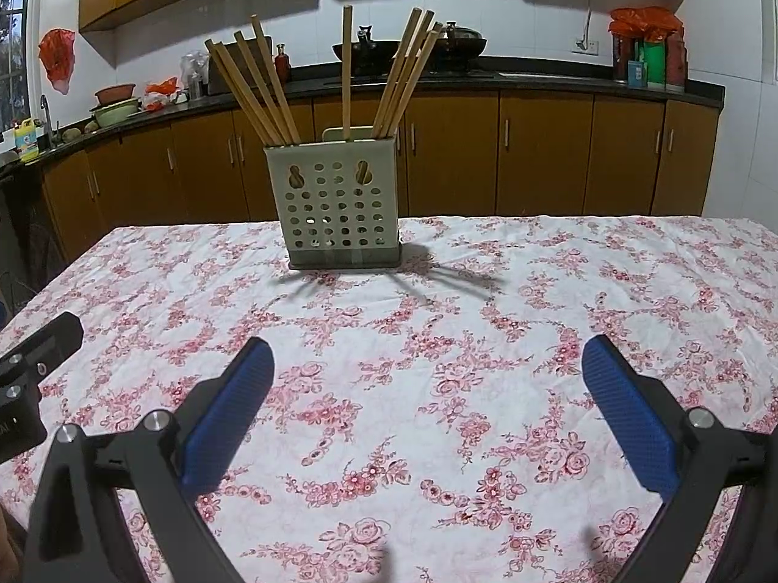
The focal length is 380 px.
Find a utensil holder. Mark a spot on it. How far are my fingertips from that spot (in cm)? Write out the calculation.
Where the fingertips would meet: at (431, 340), depth ≈ 12.9 cm
Utensil holder: at (334, 190), depth ≈ 37.3 cm
Forward = object depth - fingertip depth = 37.3 - 12.9 = 24.4 cm
Right of the fingertips ≈ -9.7 cm
Down from the fingertips ≈ -8.4 cm
Total distance = √(forward² + right² + down²) = √(24.4² + (-9.7)² + (-8.4)²) = 27.6 cm
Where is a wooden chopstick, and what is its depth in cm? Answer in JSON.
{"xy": [385, 99], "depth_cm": 31.9}
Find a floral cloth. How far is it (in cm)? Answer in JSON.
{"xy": [429, 468], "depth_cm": 20.0}
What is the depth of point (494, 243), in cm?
46.7
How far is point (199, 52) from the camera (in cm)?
173.7
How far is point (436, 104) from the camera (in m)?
1.448
